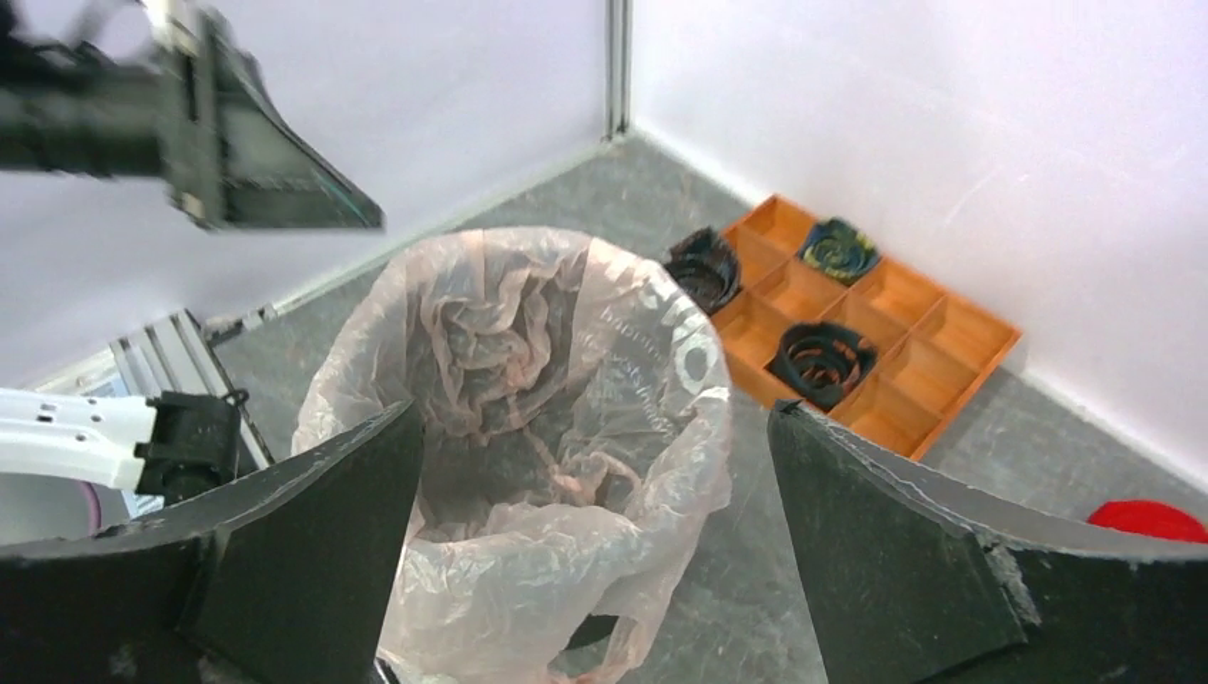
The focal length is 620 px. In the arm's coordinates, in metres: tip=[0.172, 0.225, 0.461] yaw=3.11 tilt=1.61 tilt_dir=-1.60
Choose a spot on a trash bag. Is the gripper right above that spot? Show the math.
Trash bag: pixel (543, 338)
Going straight down, the gripper lands: below the image
Gap right in the image ≈ -0.048 m
Gap up in the image ≈ 0.230 m
Image right, in the arm's axes = (cos(yaw), sin(yaw)) = (cos(3.11), sin(3.11)) = (-1.000, 0.032)
Image up, in the arm's axes = (-sin(yaw), cos(yaw)) = (-0.032, -1.000)
Move = gap right × image right + gap up × image up = -0.048 × (-1.000, 0.032) + 0.230 × (-0.032, -1.000) = (0.041, -0.232) m
Target = tip + move = (0.172, 0.225) + (0.041, -0.232) = (0.213, -0.007) m
Length of the move = √(0.041² + (-0.232)²) = 0.236 m
Lined up (within 0.02 m)? 0.236 ≥ 0.02, so no
